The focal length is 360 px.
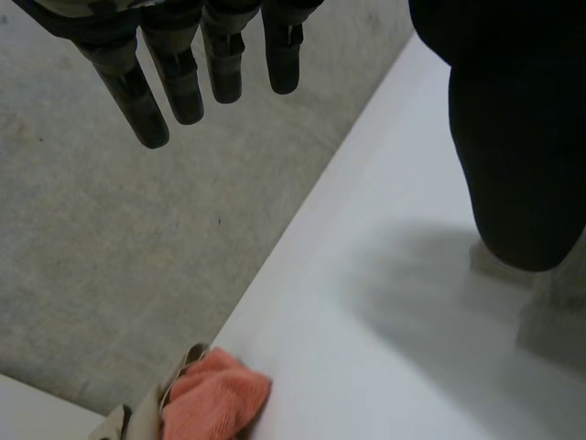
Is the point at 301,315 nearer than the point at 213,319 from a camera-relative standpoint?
Yes

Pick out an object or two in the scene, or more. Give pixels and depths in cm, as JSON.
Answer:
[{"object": "orange cloth", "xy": [215, 403], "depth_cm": 28.9}]

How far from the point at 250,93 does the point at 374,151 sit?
0.782ft

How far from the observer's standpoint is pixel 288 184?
599 mm

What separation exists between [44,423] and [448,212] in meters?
0.581

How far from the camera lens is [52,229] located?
52.3 cm

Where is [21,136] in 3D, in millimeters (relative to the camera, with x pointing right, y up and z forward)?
(-382, 122, 500)

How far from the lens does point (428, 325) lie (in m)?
0.204

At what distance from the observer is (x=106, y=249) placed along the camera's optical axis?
545mm

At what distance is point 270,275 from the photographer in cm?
52.9

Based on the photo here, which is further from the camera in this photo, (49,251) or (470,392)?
(49,251)

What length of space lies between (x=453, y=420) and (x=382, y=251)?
0.484ft

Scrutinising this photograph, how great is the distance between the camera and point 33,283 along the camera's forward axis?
0.526m

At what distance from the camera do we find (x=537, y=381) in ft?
0.457

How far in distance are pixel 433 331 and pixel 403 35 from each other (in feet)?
1.890

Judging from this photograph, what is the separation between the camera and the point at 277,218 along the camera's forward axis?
0.601 metres

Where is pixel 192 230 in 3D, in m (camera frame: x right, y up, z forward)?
(-0.161, -0.012, 0.571)

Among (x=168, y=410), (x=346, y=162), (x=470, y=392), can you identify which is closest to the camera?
(x=470, y=392)
